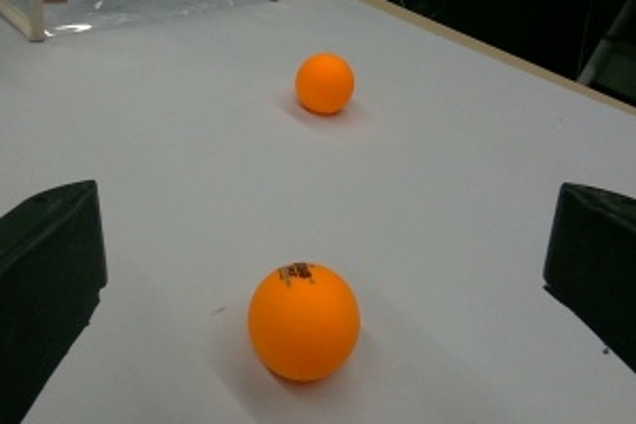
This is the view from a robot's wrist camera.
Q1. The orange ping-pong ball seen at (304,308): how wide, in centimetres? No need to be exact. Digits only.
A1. 4

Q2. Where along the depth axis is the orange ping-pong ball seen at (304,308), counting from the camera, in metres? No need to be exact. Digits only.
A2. 0.15

